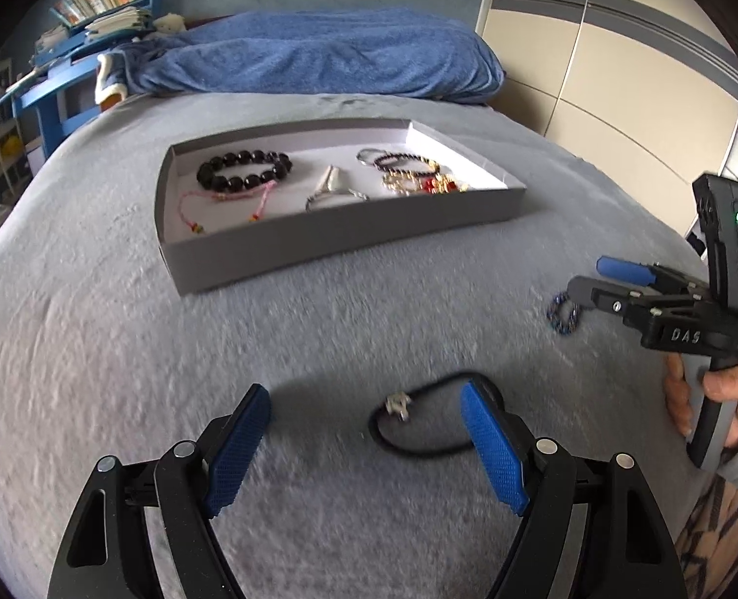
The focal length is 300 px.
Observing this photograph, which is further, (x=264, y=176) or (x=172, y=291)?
(x=264, y=176)

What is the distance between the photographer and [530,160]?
18.72 inches

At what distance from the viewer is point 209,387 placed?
11.3 centimetres

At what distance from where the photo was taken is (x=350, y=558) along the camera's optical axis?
75 mm

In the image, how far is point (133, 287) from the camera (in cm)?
14.2

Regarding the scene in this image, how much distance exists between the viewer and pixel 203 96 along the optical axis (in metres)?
0.594

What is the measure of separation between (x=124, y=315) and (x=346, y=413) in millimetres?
133

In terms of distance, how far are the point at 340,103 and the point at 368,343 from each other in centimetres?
58.1

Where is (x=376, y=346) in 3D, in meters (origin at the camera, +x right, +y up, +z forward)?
(0.004, -0.022, 0.142)

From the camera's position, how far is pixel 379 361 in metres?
0.136

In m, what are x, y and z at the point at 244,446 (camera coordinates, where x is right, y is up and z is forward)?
(-0.040, -0.046, 0.082)

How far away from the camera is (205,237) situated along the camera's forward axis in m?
0.125

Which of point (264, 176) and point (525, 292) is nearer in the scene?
point (525, 292)

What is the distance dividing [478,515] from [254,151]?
0.327 m

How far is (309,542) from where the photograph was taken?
0.255ft

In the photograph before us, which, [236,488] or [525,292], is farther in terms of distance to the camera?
[525,292]

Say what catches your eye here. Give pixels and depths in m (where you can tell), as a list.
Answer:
- grey tray (347,236): 0.175 m
- black cord bracelet (418,449)
- blue blanket (318,59): 0.695 m
- blue beaded bracelet (563,314)

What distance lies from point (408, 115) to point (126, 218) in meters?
0.549
